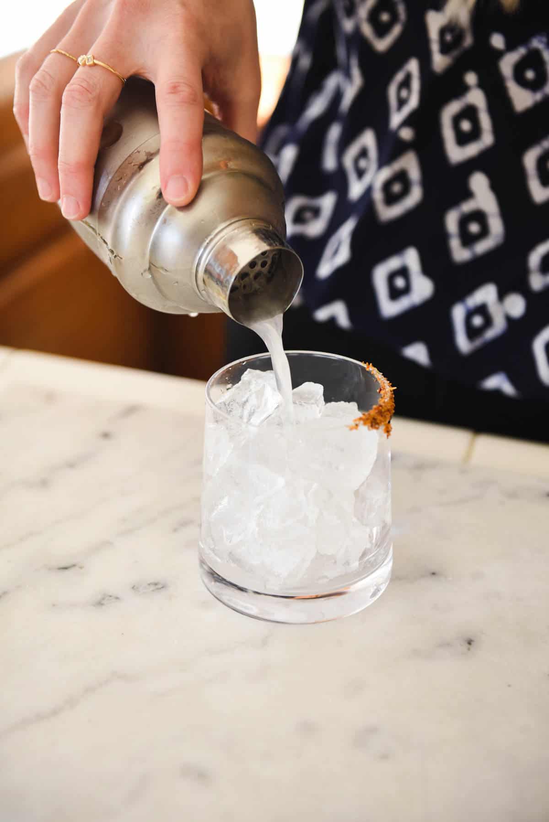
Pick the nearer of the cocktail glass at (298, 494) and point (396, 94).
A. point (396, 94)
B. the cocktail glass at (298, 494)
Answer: B
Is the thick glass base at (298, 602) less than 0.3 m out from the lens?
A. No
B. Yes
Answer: A
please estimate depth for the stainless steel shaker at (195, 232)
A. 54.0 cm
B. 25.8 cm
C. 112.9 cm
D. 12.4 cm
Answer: A
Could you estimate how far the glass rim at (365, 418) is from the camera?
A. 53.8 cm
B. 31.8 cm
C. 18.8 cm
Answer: A
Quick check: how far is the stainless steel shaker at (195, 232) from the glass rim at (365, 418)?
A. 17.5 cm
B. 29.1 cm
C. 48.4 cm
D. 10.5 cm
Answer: D
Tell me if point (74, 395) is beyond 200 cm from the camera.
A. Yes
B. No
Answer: B
